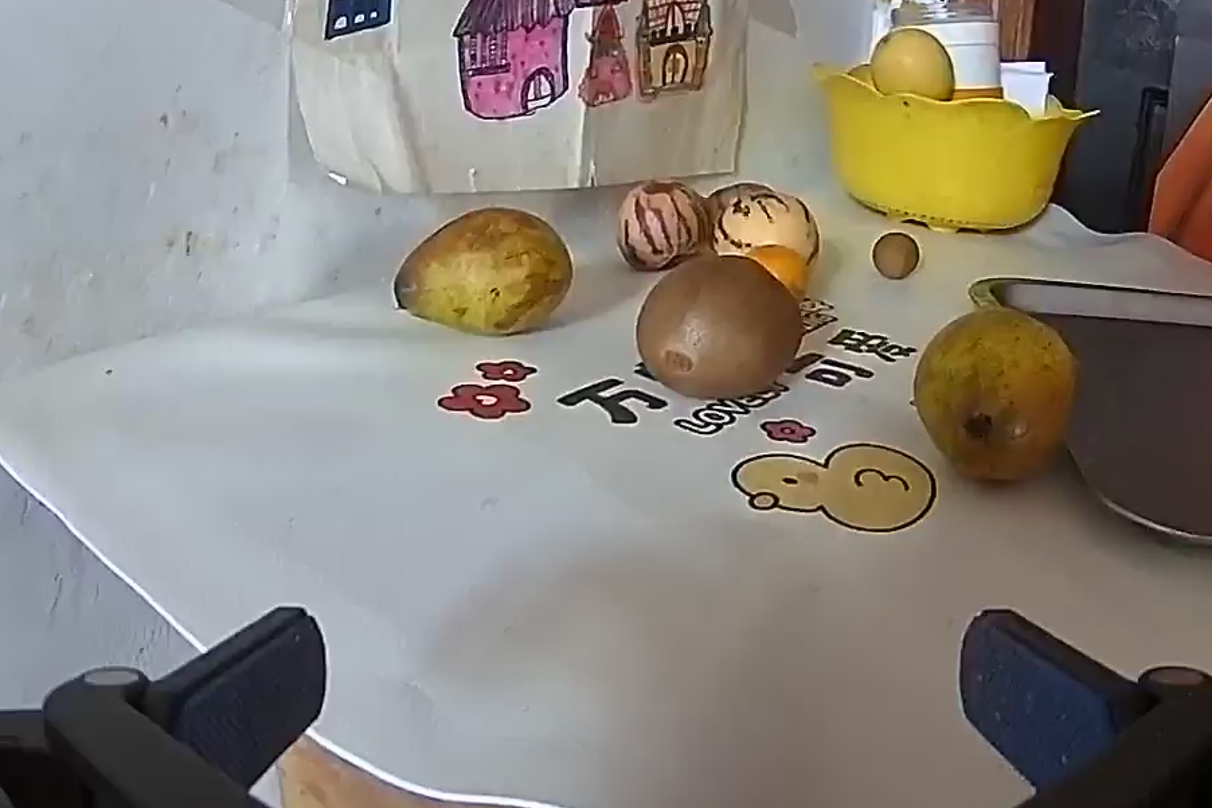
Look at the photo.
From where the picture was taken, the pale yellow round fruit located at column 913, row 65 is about 62 centimetres away.
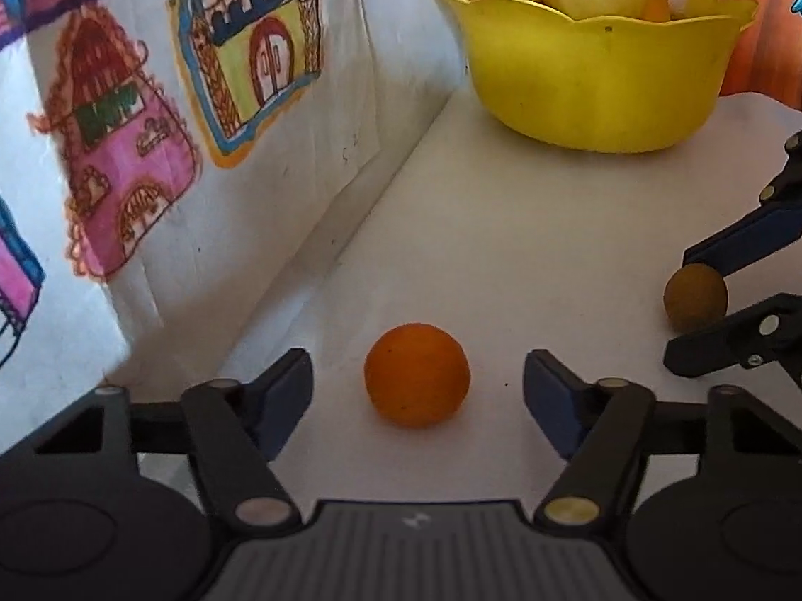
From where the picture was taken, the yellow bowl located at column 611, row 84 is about 25 centimetres away.
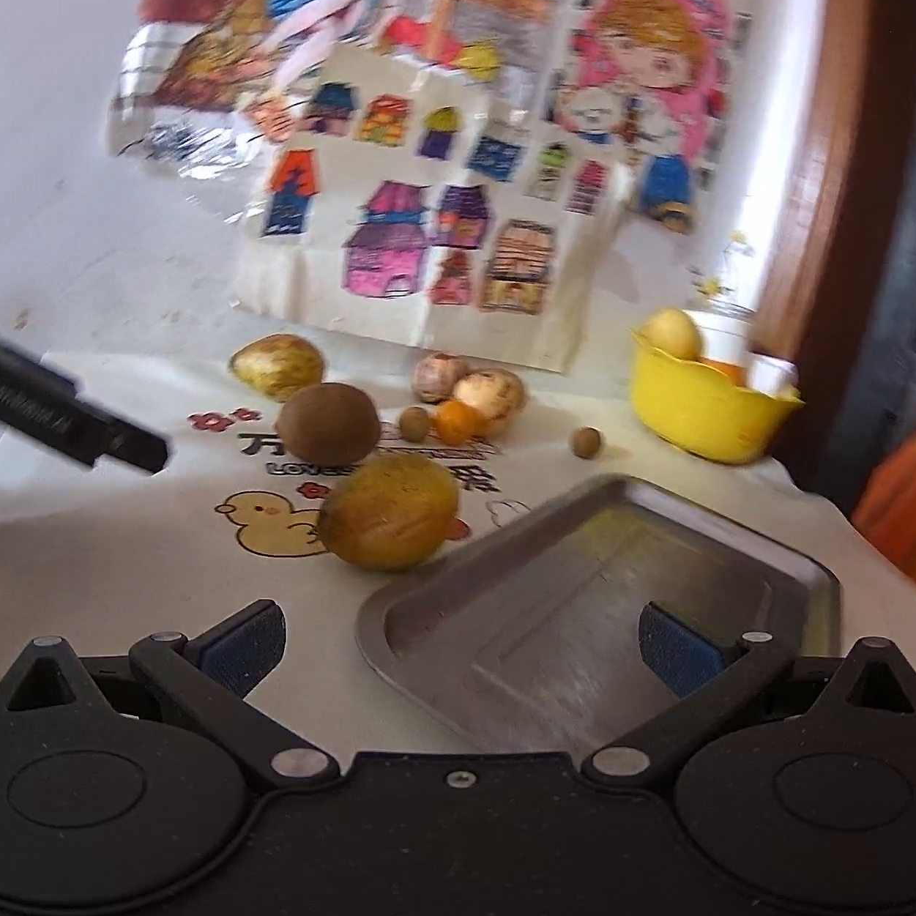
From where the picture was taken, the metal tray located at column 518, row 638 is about 27 centimetres away.
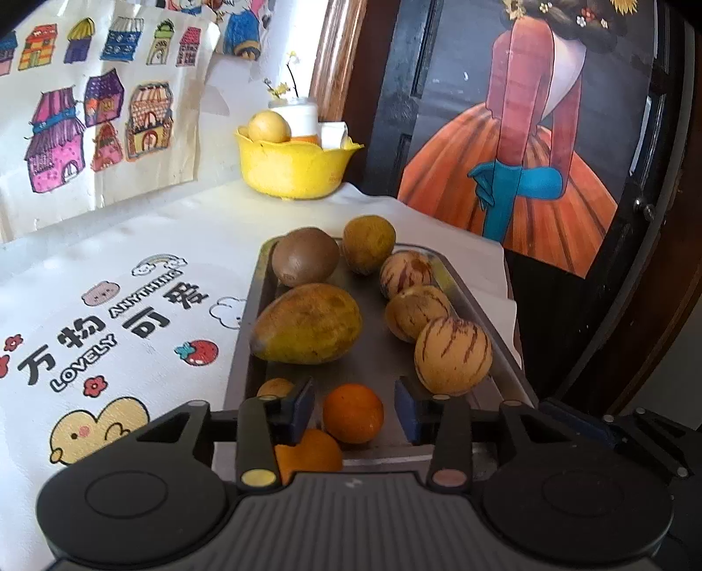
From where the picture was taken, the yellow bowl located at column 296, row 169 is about 43 centimetres away.
